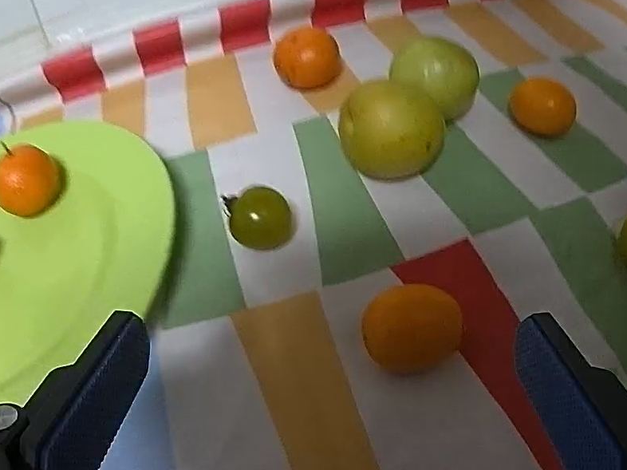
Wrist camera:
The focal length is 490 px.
Not the length, the width: how wide is the orange fruit at pixel (414, 325)? Report lengths in cm.

3 centimetres.

